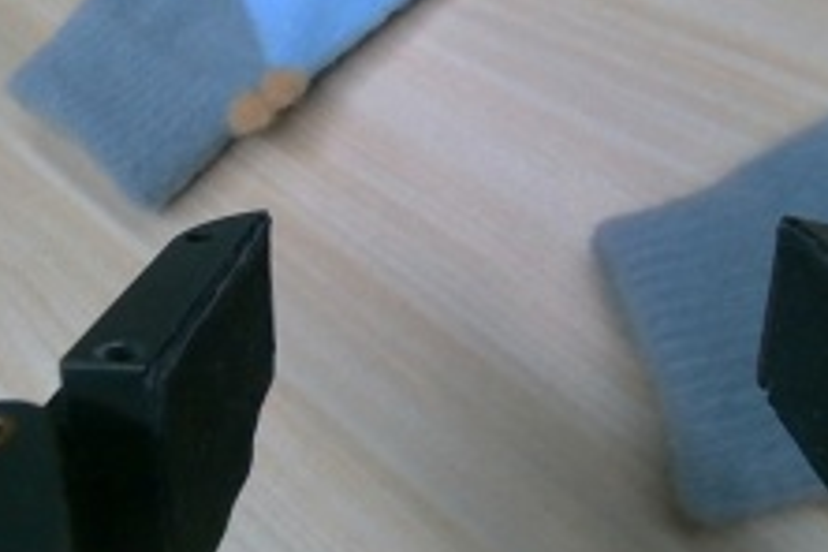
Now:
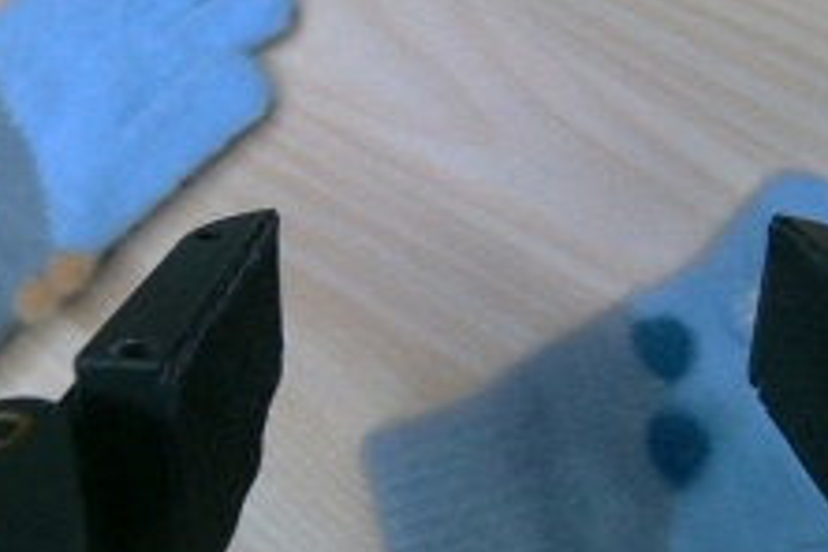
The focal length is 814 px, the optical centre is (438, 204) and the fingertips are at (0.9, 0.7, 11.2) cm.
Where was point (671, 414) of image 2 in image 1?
out of view
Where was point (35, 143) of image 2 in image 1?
out of view
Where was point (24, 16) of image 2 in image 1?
out of view
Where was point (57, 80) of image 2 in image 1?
out of view
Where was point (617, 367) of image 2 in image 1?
out of view
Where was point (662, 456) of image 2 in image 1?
out of view
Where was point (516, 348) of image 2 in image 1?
[739, 155]
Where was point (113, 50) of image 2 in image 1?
out of view
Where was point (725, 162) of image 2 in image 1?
out of view
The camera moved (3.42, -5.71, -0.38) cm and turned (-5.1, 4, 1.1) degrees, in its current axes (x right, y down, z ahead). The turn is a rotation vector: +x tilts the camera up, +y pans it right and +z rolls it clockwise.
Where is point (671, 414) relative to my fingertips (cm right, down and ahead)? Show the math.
In image 1: out of view, so can't triangulate
Depth: about 15.4 cm
Right of the camera = (x - centre x) * depth / focal length = (671 - 438) * 15.4 / 814 = 4.4 cm
Down from the camera = (y - centre y) * depth / focal length = (414 - 204) * 15.4 / 814 = 4.0 cm
Offset = (right, down, depth) - fingertips = (4.4, 4.0, 15.4) - (0.9, 0.7, 11.2) = (3.5, 3.3, 4.2) cm
If I closed now, would that point be between the fingertips? no
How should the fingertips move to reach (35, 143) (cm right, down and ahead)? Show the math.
In image 1: out of view, so can't triangulate
Depth: about 19.5 cm
Right of the camera = (x - centre x) * depth / focal length = (35 - 438) * 19.5 / 814 = -9.7 cm
Down from the camera = (y - centre y) * depth / focal length = (143 - 204) * 19.5 / 814 = -1.5 cm
Offset = (right, down, depth) - fingertips = (-9.7, -1.5, 19.5) - (0.9, 0.7, 11.2) = (-10.6, -2.2, 8.3) cm
If I closed now, would that point be between the fingertips? no
